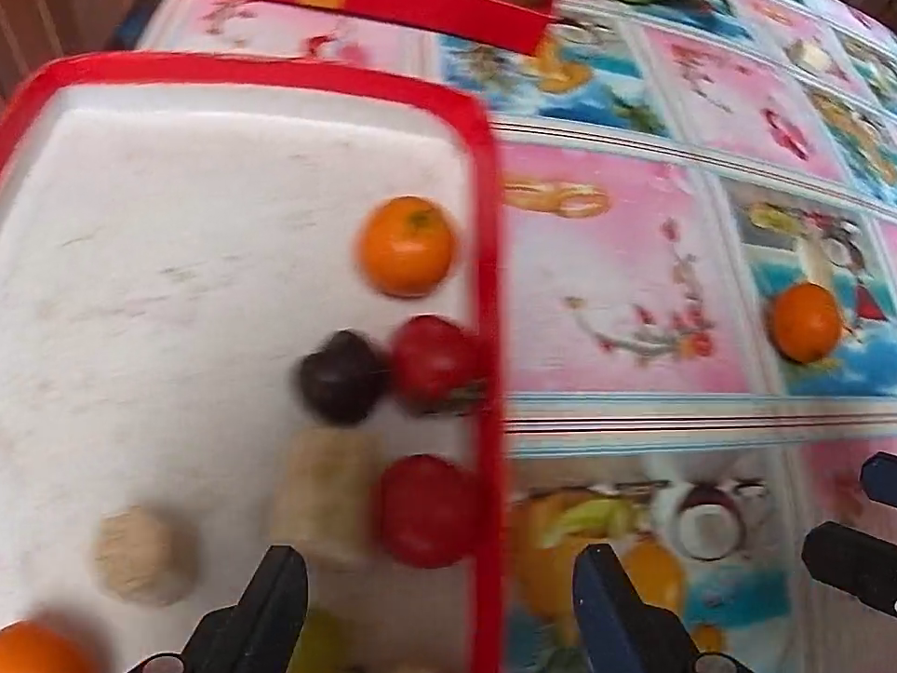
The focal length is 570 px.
I need the width of the dark plum.
=> 2.9 centimetres
What is the depth value of the dark plum?
=> 16.5 centimetres
Work out how far the red-rimmed white tray is from the camera's viewpoint.
=> 19.0 centimetres
What's the as-the-crow-flies distance from the red-rimmed white tray @ (488, 281) to the dark plum @ (342, 375)?
=> 6.1 centimetres
